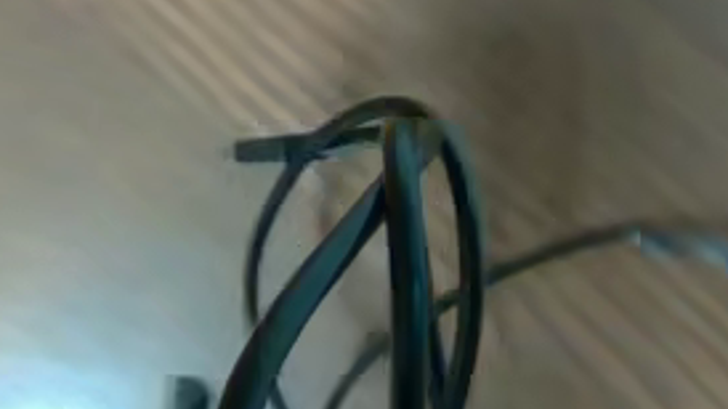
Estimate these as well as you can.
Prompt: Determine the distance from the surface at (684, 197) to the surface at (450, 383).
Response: 112 millimetres

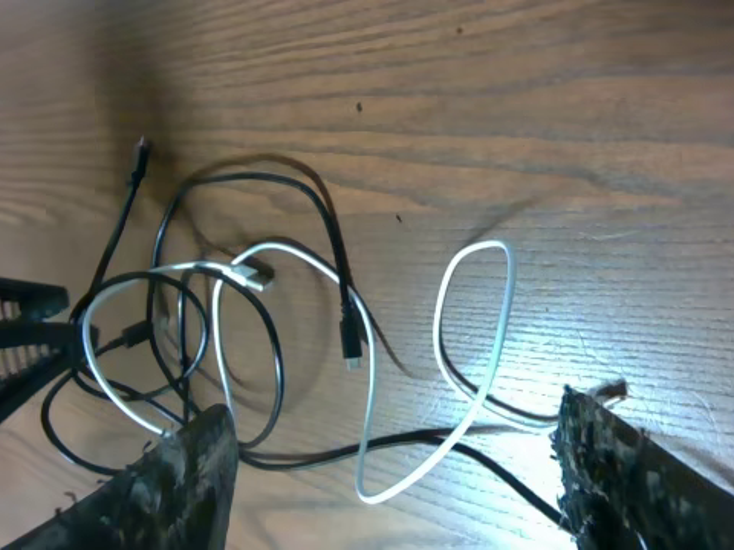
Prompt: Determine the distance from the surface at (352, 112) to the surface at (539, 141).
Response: 97 millimetres

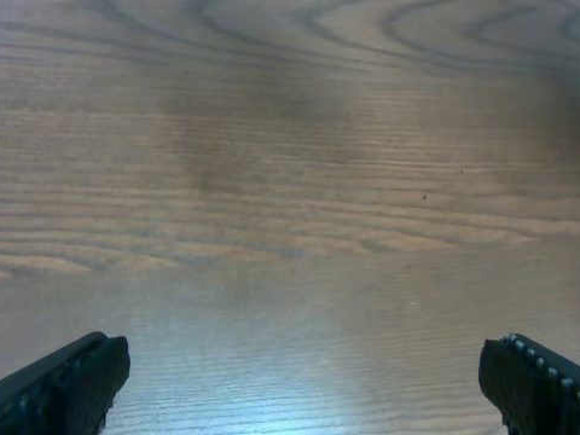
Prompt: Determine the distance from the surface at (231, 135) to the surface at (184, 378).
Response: 221 millimetres

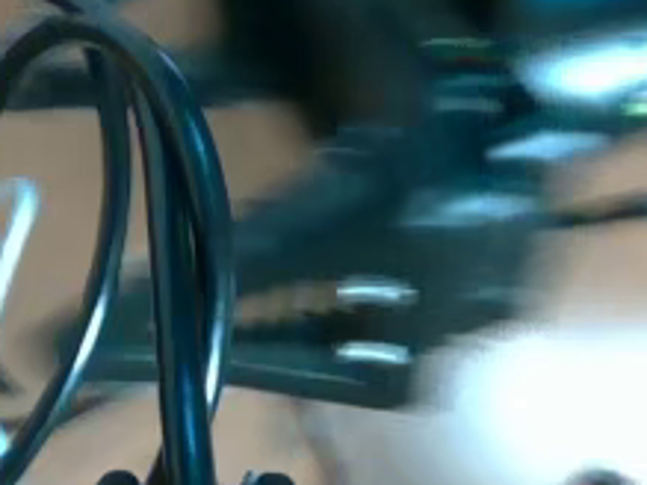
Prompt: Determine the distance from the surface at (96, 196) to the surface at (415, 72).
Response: 284 millimetres

